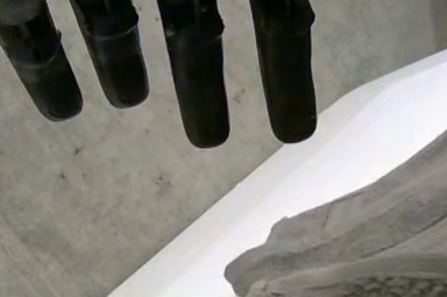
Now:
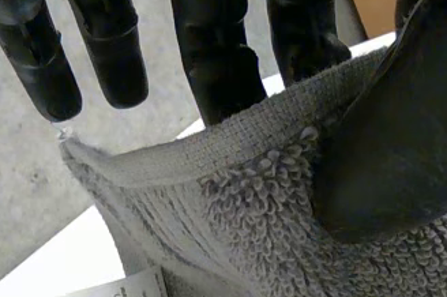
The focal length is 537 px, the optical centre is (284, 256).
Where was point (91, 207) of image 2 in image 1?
[212, 210]
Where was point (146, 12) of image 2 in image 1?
hidden
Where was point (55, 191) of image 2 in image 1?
[177, 193]
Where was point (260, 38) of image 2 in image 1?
[372, 39]
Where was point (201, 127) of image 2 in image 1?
hidden
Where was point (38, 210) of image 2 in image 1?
[162, 211]
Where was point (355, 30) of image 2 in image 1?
out of view
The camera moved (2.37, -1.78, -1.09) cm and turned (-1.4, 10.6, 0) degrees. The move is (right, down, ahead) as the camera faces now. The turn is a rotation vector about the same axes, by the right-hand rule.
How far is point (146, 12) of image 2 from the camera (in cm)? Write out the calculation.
Same point in image 1: hidden, so can't triangulate
Depth ≈ 87.5 cm
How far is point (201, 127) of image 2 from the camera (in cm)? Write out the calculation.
Same point in image 1: hidden, so can't triangulate
Depth ≈ 91.5 cm
